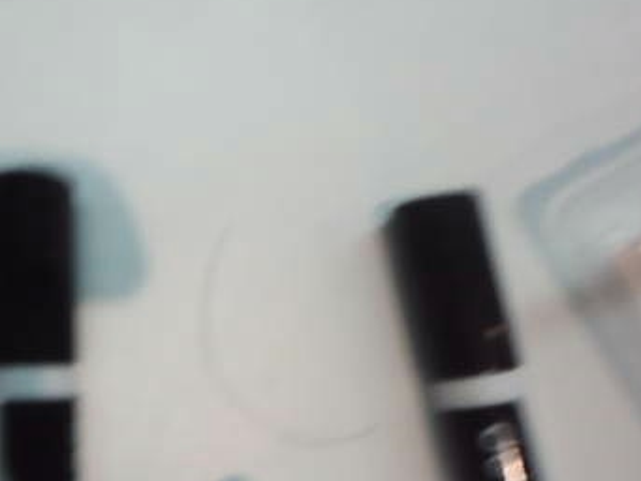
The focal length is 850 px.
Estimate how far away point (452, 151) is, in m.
0.16
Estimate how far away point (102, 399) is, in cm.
14.0
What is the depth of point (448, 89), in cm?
15.9
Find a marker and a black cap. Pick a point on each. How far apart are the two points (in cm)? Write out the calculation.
Marker: pixel (453, 305), depth: about 13.9 cm
Black cap: pixel (437, 233), depth: about 14.0 cm
Gap across the image: about 1.2 cm
Depth gap = 14.0 - 13.9 = 0.1 cm
Distance = sqrt(gap across the image^2 + depth gap^2) = sqrt(1.2^2 + 0.1^2) = 1.2 cm
